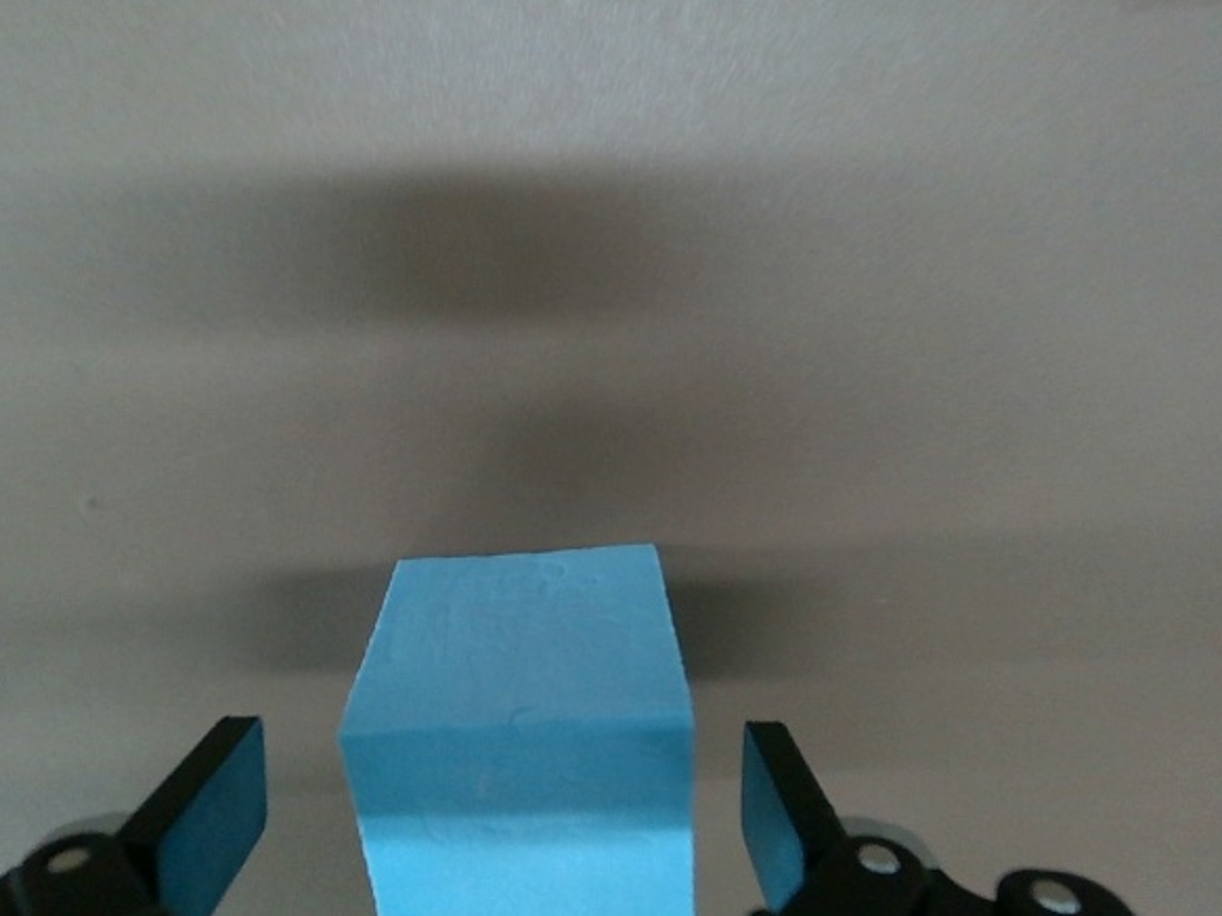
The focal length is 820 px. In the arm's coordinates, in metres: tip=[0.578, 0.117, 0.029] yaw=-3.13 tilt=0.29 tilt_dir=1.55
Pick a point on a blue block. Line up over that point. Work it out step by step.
Blue block: at (520, 730)
Going straight down, the gripper lands at: (506, 737)
Error right in the picture ~ 0.005 m
Error up in the picture ~ 0.025 m
Picture right, in the arm's axes = (cos(yaw), sin(yaw)) = (cos(-3.13), sin(-3.13)) = (-1.000, -0.012)
Picture up, in the arm's axes = (-sin(yaw), cos(yaw)) = (0.012, -1.000)
Move = error right * picture right + error up * picture up = 0.005 * (-1.000, -0.012) + 0.025 * (0.012, -1.000) = (-0.005, -0.025) m
Target = tip + move = (0.578, 0.117) + (-0.005, -0.025) = (0.573, 0.092) m
Distance to move = sqrt((-0.005)**2 + (-0.025)**2) = 0.025 m
Lined up before the move (within 0.02 m)? 0.025 >= 0.02, so no
